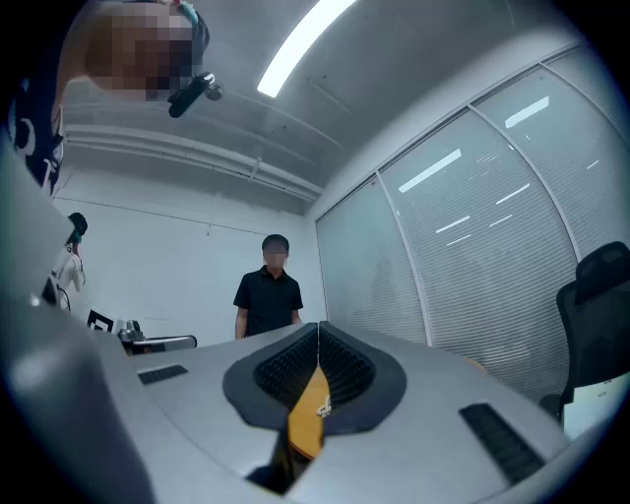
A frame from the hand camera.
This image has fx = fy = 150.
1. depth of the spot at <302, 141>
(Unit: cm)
221.1 centimeters
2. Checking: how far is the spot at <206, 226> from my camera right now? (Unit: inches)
59.6 inches
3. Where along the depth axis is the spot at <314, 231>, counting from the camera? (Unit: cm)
216.4 centimeters
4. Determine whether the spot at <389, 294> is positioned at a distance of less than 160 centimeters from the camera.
yes
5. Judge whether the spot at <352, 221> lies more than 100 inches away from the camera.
no
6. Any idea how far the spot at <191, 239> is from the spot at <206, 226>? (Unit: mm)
232 millimeters
